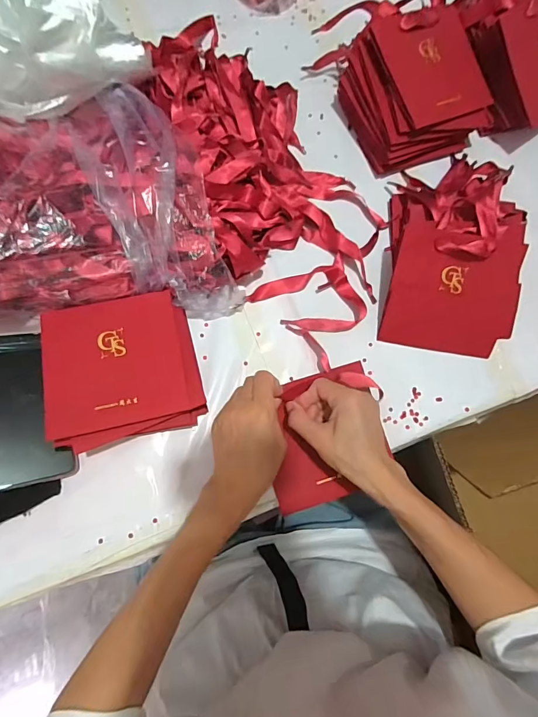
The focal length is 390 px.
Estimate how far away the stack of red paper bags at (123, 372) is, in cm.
43.6
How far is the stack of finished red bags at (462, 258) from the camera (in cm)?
48.2
